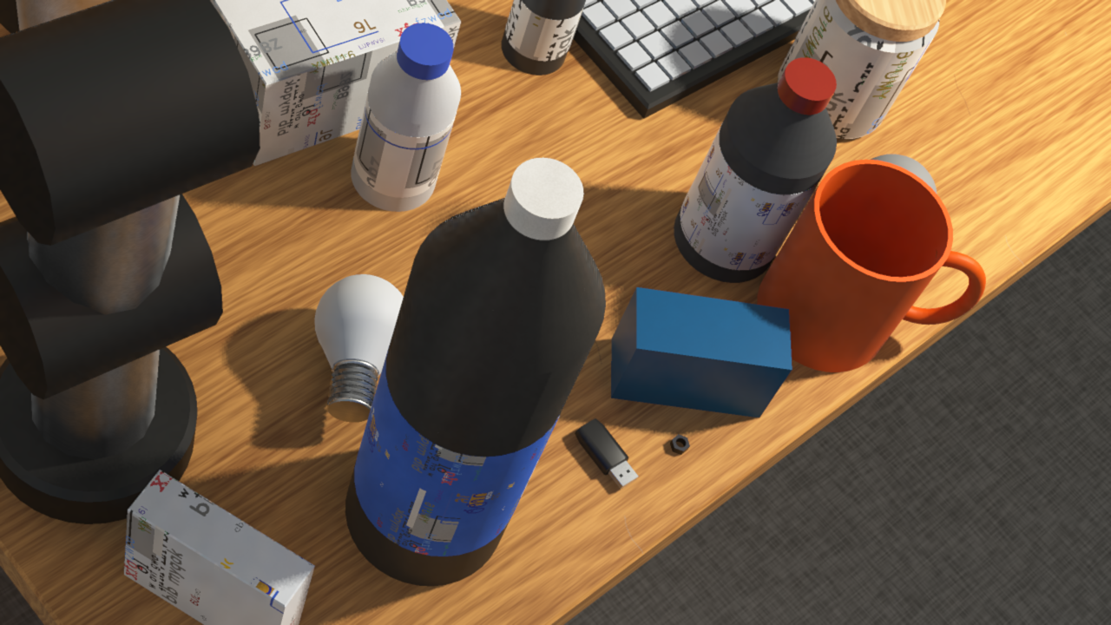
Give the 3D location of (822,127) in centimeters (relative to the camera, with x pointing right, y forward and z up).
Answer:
(15.0, 102.5, 10.4)

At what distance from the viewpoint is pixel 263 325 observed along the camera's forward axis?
1034mm

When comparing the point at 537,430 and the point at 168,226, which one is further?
the point at 537,430

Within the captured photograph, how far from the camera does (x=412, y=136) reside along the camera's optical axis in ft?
3.384

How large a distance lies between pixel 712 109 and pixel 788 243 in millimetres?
155

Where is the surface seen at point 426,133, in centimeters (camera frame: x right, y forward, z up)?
(-7.3, 103.1, 10.2)

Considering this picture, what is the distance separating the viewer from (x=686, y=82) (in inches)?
46.49

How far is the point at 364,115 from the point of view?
1048 millimetres

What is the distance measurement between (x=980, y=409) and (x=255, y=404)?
144.6 cm

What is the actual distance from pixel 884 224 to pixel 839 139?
0.121 meters

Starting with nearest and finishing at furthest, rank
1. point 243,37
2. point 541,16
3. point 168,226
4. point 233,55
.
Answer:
point 233,55 → point 168,226 → point 243,37 → point 541,16

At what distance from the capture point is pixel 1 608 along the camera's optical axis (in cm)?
186.8

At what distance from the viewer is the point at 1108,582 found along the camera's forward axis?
2.182m

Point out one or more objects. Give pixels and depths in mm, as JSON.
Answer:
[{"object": "nut", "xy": [681, 440], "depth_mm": 1053}, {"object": "mug", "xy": [878, 240], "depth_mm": 1112}]

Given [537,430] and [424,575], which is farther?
[424,575]

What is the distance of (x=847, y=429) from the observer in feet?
7.259

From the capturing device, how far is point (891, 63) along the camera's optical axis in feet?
3.712

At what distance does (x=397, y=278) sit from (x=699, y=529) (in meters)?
1.091
